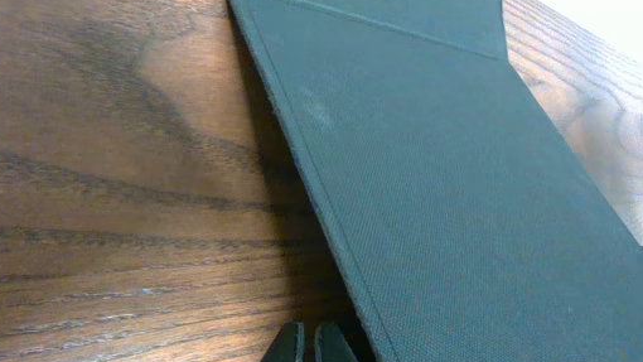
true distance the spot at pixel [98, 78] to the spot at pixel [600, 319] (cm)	19.5
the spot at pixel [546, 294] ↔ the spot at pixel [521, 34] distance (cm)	21.6
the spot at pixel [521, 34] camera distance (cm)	29.6
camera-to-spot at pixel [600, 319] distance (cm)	15.7
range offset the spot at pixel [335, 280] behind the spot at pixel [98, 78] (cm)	4.8
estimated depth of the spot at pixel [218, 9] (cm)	14.6
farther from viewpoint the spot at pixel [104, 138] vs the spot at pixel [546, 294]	spot at pixel [546, 294]
